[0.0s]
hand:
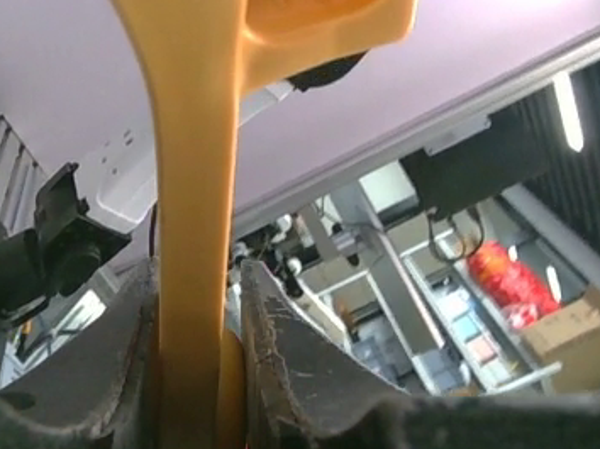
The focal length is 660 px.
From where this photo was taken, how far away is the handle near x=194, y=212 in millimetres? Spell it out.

ninety millimetres

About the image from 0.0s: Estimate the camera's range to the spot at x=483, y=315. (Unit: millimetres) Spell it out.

four thousand five hundred sixty-six millimetres

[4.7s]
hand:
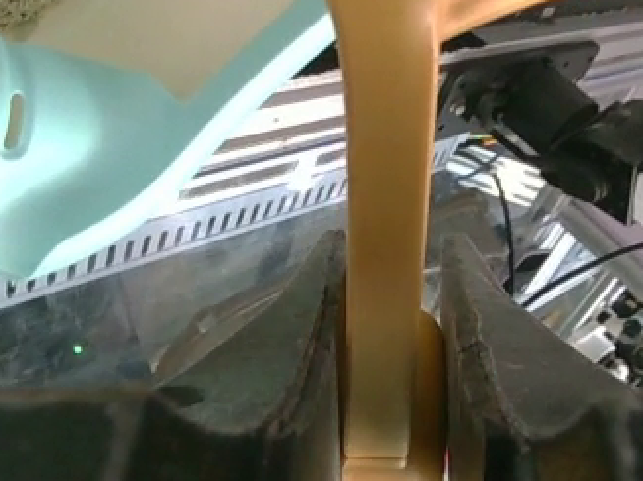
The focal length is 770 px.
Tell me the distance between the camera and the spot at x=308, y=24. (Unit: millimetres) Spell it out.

two hundred thirty-eight millimetres

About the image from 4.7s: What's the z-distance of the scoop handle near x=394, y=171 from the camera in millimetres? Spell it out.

eighty-nine millimetres

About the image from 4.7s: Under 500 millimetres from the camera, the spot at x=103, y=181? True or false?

true

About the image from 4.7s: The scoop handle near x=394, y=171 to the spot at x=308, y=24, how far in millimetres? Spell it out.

one hundred sixty-one millimetres

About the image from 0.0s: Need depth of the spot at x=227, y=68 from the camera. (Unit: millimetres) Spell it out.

eighty-one millimetres

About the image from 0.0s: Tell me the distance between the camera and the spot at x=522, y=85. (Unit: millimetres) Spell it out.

nine hundred fifty-five millimetres

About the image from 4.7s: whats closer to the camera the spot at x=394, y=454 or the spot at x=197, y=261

the spot at x=394, y=454

